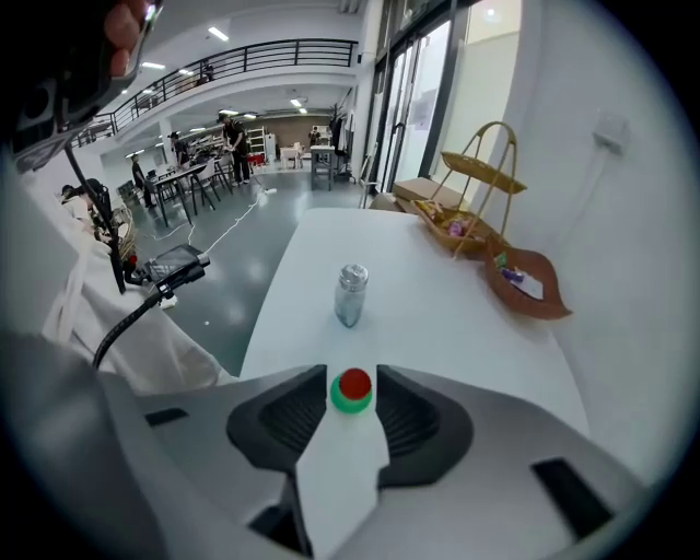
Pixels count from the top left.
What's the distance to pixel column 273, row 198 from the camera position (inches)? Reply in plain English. The distance from the camera to pixel column 273, row 198 is 94 inches.
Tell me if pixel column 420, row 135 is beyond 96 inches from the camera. No
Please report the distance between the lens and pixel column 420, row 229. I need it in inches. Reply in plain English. The depth of pixel column 420, row 229 is 18 inches.
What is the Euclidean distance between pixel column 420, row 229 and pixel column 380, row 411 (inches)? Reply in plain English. In the real scene, pixel column 420, row 229 and pixel column 380, row 411 are separated by 19 inches, point to point.
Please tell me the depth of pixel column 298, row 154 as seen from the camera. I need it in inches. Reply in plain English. Looking through the camera, pixel column 298, row 154 is about 151 inches away.
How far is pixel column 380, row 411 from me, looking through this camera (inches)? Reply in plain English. The range from the camera to pixel column 380, row 411 is 4 inches.
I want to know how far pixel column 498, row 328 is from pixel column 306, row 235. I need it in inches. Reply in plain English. Between pixel column 498, row 328 and pixel column 306, row 235, the distance is 17 inches.
